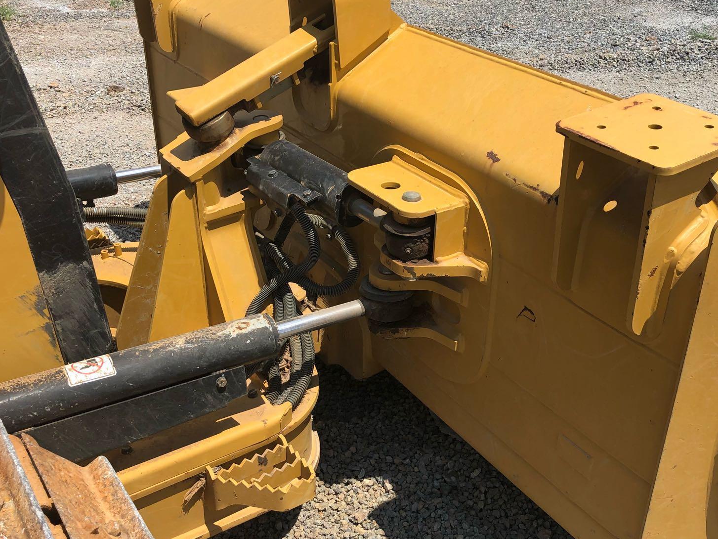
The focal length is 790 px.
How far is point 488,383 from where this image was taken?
2357 millimetres

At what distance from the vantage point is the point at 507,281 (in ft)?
7.03

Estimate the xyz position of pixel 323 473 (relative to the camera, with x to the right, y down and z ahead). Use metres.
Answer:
(-0.12, 0.72, 2.81)

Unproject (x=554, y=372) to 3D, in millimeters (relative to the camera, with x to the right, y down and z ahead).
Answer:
(521, 275, 2088)

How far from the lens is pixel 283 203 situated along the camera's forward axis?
7.48 ft

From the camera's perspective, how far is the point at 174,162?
2325 millimetres

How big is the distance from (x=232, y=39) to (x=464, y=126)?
4.21 ft

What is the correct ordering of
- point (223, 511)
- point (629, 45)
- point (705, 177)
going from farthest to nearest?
point (629, 45) → point (223, 511) → point (705, 177)

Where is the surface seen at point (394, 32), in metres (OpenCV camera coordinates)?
(0.12, -0.80, 2.68)

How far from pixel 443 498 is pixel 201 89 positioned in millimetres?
1538

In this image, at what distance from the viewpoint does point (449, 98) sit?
231 cm

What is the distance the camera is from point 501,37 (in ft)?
23.1

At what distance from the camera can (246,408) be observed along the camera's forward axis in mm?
2280

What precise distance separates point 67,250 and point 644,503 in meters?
1.58

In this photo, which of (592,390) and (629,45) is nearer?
(592,390)

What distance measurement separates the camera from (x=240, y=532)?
8.54 feet

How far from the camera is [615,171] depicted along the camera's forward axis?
174 cm

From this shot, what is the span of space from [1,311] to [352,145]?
1.18 m

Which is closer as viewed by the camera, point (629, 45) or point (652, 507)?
point (652, 507)

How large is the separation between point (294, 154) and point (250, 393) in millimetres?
714

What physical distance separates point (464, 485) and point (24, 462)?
5.21 feet

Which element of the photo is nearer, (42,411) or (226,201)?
(42,411)

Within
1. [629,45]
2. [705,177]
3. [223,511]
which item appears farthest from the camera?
[629,45]
